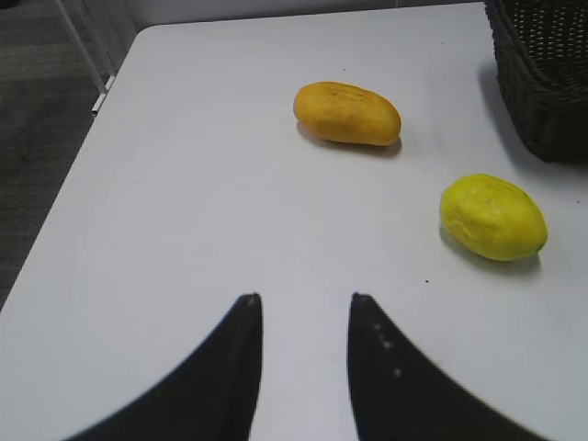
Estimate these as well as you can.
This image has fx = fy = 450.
> Find a yellow-green lemon. Give the pixel, then the depth in m.
[493, 217], 0.325 m
> How far away does the yellow mango seen at [347, 114] sit from the point where this was shot?
Estimated at 0.416 m.
